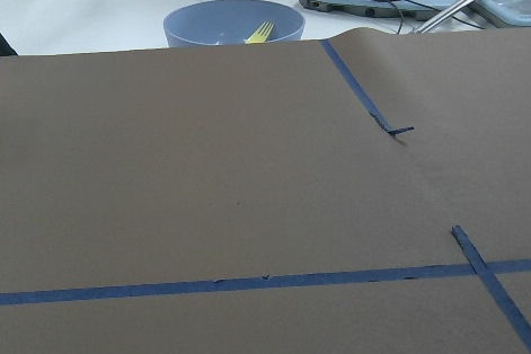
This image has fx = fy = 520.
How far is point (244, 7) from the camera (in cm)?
80.0
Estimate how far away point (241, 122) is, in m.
0.490
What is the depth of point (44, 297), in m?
0.325
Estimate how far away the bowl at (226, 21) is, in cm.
72.8
